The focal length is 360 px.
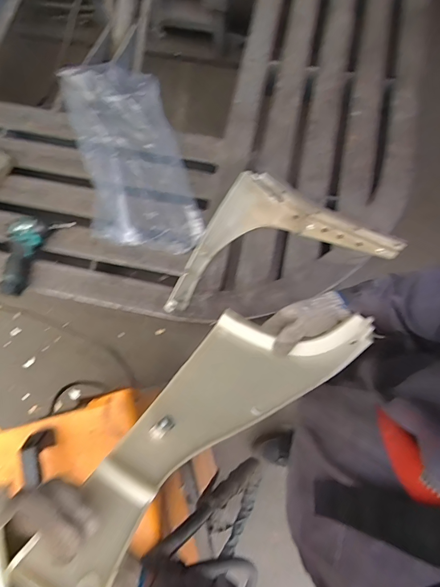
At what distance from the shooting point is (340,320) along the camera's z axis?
51.5 centimetres

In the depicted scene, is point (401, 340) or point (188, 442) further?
point (401, 340)

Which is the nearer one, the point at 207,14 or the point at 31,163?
the point at 31,163

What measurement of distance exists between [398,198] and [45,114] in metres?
1.05

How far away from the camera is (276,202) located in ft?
3.07

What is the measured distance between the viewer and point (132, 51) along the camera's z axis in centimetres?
131.3

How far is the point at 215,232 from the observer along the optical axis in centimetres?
87.9

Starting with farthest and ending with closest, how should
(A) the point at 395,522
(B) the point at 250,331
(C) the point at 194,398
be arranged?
1. (B) the point at 250,331
2. (C) the point at 194,398
3. (A) the point at 395,522

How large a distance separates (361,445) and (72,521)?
263 mm

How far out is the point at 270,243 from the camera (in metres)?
0.93

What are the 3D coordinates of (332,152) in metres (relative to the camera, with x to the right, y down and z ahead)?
(0.316, -0.397, 1.007)

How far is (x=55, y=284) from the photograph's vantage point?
93.5cm

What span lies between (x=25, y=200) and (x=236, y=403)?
0.89m

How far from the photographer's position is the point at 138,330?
4.684 ft

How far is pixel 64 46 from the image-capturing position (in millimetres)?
1613

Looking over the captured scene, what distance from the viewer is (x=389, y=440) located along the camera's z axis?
0.30 m

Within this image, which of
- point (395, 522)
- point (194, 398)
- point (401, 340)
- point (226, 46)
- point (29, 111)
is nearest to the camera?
point (395, 522)

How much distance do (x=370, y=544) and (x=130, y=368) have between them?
3.995ft

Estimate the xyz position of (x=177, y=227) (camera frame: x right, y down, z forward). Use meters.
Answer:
(-0.109, -0.172, 0.928)

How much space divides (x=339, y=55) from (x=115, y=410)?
1.17 metres

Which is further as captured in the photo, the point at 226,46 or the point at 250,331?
the point at 226,46

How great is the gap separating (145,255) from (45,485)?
2.398 feet

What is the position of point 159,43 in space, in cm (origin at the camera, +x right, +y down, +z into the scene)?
(-26.2, -107.7, 153.6)
